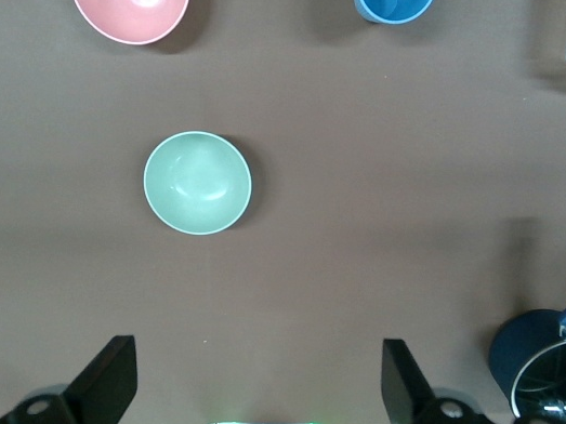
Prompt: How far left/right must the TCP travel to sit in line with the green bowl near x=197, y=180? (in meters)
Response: 0.115 to the left

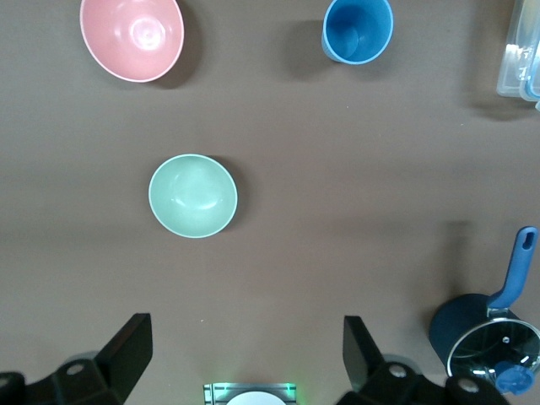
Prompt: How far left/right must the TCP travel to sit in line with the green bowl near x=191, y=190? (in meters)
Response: 0.122 to the left

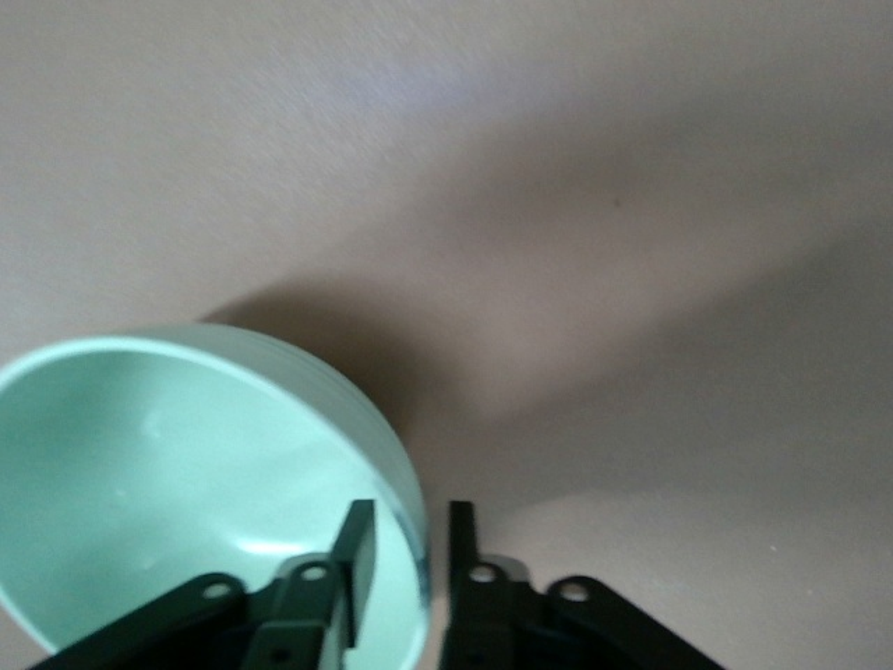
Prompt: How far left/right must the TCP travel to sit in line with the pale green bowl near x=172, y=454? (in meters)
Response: 0.088 to the left

